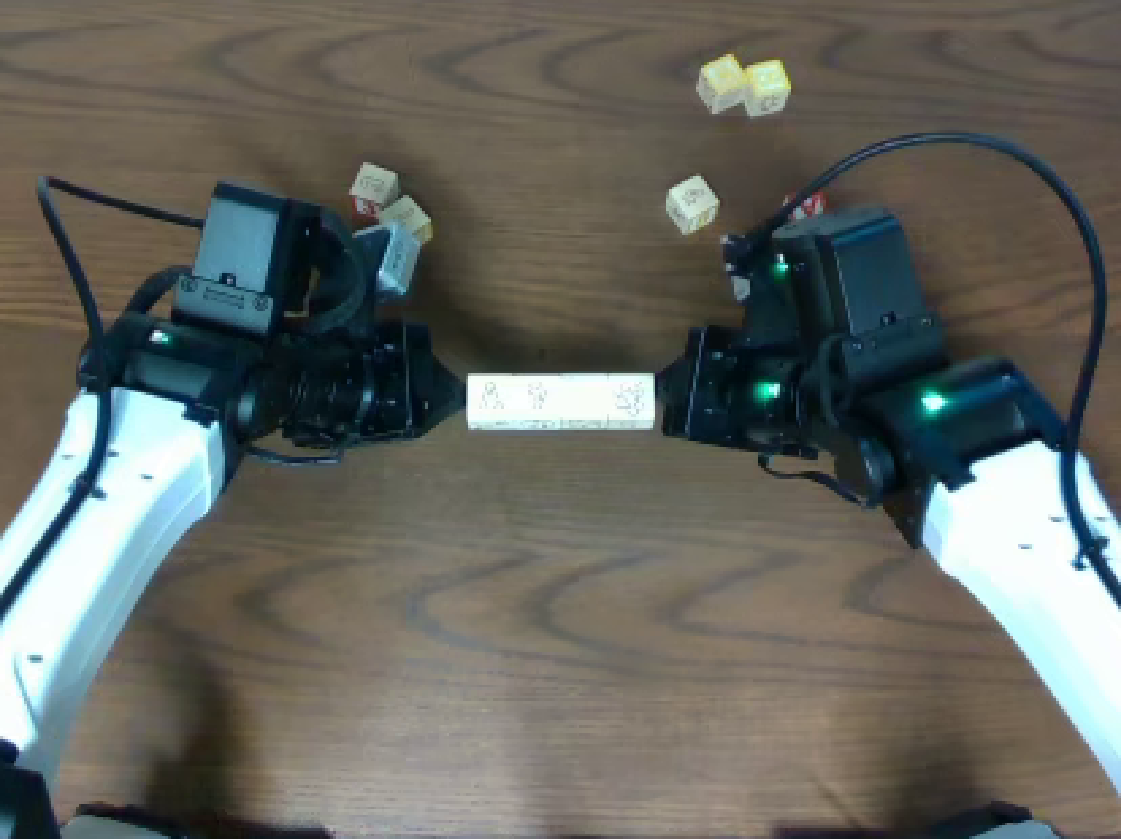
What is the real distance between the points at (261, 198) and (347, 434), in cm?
16.4
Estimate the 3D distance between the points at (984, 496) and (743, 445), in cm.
20.3
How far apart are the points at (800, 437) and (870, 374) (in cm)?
7.5
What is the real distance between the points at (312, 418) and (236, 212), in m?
0.127
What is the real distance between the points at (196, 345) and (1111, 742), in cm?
41.6
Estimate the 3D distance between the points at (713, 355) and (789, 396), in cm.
5.5
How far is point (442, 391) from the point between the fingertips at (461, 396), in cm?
1.5
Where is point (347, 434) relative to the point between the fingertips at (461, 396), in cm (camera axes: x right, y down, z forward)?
-6.4, 2.2, -7.6
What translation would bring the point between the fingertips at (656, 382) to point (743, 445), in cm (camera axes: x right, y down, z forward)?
3.8, 3.7, -8.9
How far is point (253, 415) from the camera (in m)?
0.575
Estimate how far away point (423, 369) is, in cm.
76.0
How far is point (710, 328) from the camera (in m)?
0.690
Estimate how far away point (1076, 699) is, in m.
0.489
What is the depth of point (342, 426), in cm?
69.9
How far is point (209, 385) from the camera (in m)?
0.551
